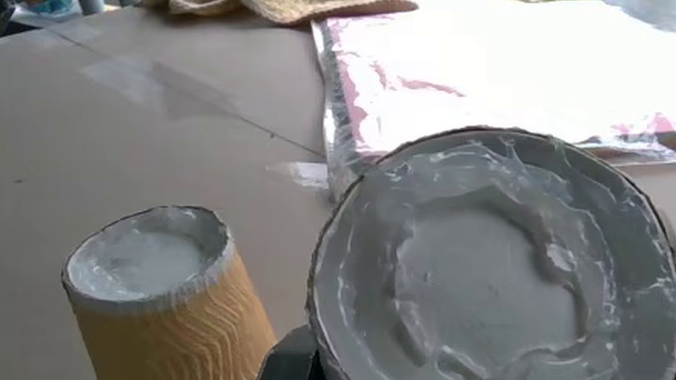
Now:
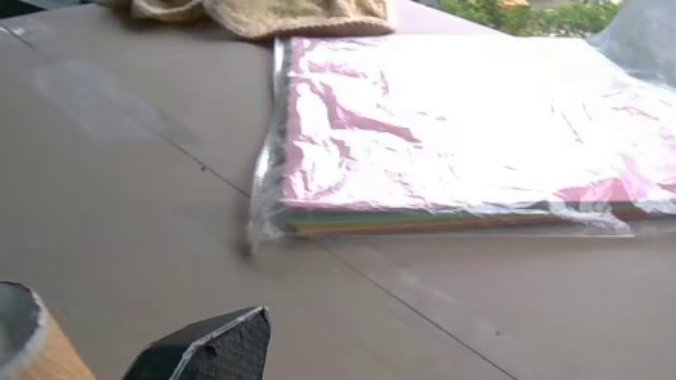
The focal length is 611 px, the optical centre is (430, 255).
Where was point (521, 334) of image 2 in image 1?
hidden
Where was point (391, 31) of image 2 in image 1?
[416, 7]
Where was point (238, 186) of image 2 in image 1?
[309, 147]
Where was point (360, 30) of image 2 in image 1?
[390, 6]
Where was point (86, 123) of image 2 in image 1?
[148, 107]
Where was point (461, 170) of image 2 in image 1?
[516, 115]
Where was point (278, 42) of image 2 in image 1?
[315, 24]
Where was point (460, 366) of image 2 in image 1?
hidden
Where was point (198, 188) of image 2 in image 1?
[271, 151]
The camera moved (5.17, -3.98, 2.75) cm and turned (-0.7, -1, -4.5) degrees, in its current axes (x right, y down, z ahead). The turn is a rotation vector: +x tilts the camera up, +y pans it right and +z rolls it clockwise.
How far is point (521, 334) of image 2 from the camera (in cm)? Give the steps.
Match in image 1: hidden, so can't triangulate
Depth by eye ~ 28.9 cm
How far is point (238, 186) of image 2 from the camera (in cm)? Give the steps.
Match in image 1: (309, 147)
Lens distortion: small
With the camera's turn undone = (309, 147) rotated by (0.7, 1, 4.5) degrees = (329, 131)
Disparity in x = 329 - 238 = 91 px
Pixels from centre = 329 - 430 = -101 px
Depth = (focal length * move right - pixels from centre * move ahead) / disparity = (611 * 5.17 - (-101) * 2.75) / 91 = (3158.87 - (-277.75)) / 91 = 3436.62 / 91 = 37.8 cm
